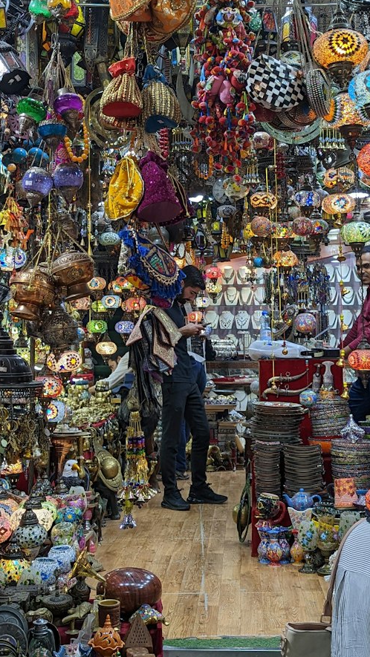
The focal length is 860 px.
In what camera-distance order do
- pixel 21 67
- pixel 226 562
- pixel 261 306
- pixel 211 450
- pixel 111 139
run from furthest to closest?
pixel 261 306 > pixel 211 450 > pixel 226 562 > pixel 111 139 > pixel 21 67

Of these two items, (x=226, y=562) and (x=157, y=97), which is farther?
(x=226, y=562)

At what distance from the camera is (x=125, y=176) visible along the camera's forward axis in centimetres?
324

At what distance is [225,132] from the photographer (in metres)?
2.93

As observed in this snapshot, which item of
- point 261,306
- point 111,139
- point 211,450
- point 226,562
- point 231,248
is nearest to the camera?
point 111,139

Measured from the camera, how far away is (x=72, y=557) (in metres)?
3.73

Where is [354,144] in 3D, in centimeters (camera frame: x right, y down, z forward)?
(68, -74, 341)

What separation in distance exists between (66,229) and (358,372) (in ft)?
8.25

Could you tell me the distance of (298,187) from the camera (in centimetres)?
626

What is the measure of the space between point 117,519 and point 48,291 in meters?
3.38

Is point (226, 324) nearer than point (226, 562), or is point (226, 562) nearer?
point (226, 562)

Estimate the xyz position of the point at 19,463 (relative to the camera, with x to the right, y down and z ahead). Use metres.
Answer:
(-0.73, 0.59, 3.87)

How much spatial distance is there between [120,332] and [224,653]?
264 centimetres

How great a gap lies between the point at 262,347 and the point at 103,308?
1136 mm

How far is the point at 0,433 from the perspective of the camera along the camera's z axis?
10.0 feet

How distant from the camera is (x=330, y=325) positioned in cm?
1116

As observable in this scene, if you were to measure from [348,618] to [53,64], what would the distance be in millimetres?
2395

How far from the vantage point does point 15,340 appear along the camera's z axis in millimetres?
5109

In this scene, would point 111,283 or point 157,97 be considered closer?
point 157,97

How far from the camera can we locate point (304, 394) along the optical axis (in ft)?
17.7

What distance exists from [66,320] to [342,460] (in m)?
2.11

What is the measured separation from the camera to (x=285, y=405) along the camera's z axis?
5314mm

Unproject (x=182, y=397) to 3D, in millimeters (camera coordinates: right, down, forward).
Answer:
(-18, 494, 6320)
